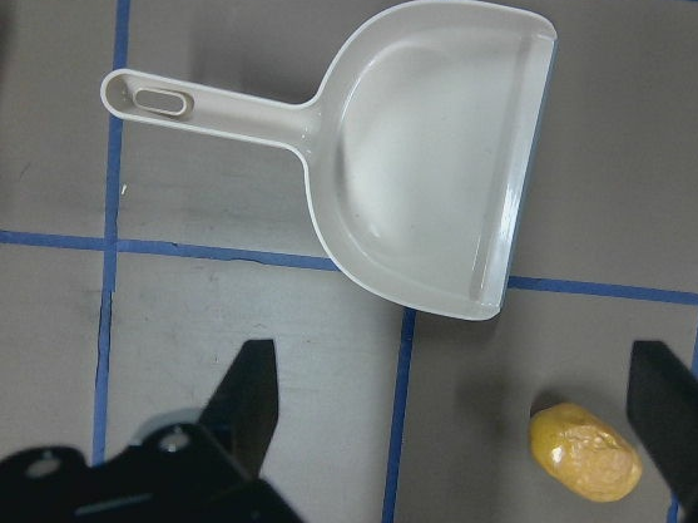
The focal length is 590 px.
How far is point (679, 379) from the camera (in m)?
0.124
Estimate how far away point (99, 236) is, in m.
0.459
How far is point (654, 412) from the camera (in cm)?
13.1
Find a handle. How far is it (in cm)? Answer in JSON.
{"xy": [134, 95], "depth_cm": 37.0}
